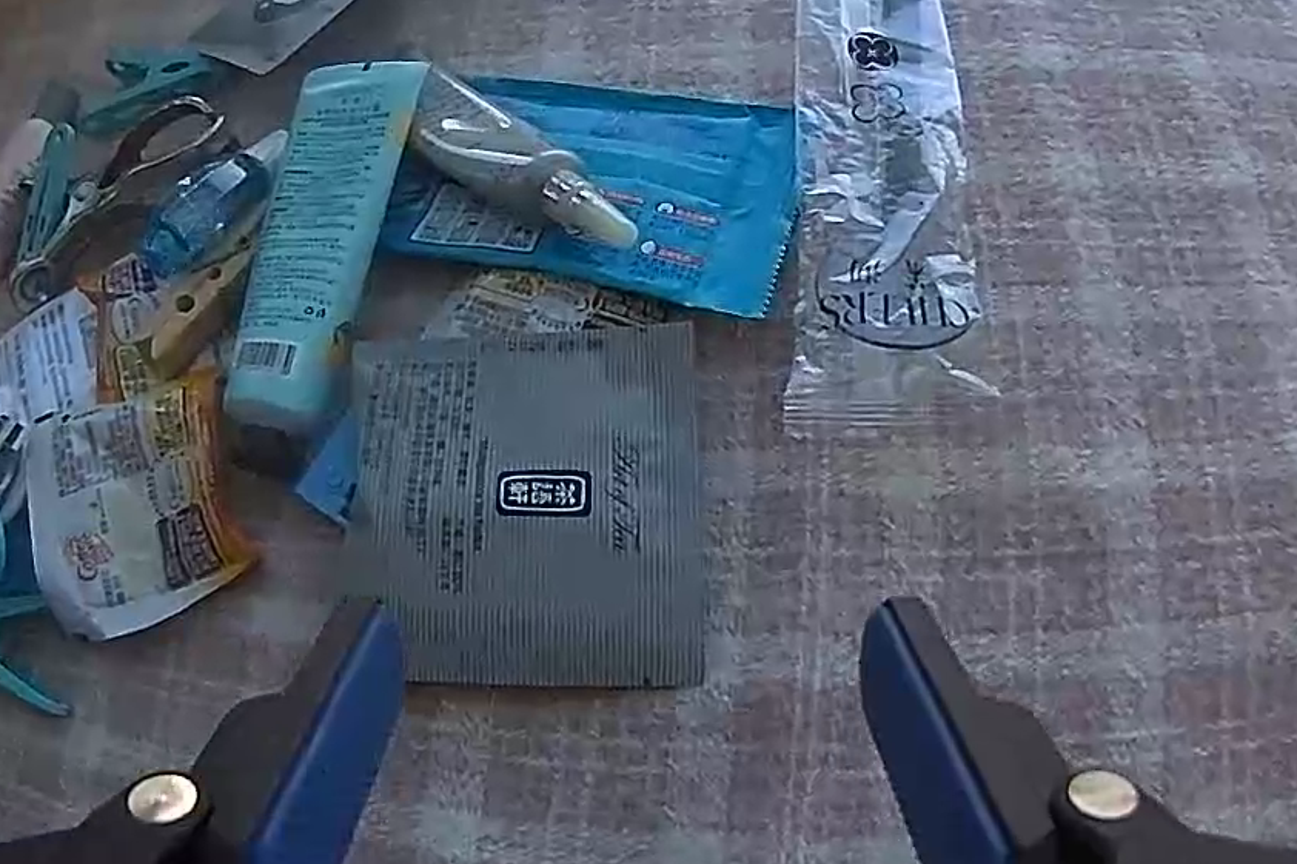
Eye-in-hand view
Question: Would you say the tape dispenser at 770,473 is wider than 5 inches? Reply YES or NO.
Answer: This image doesn't seem to have a tape dispenser in it.

